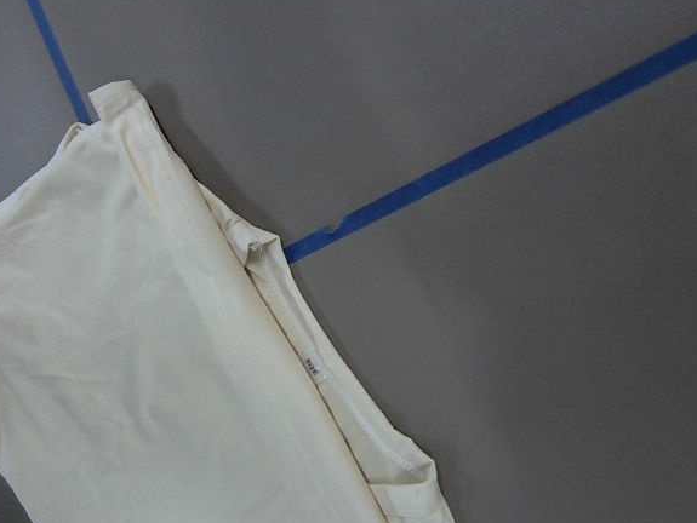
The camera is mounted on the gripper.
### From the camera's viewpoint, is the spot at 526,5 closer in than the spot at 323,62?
Yes

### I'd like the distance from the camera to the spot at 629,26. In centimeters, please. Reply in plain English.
About 24 cm.

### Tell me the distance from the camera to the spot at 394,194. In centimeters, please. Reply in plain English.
The spot at 394,194 sits about 29 cm away.

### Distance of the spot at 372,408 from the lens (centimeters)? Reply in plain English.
Approximately 31 cm.

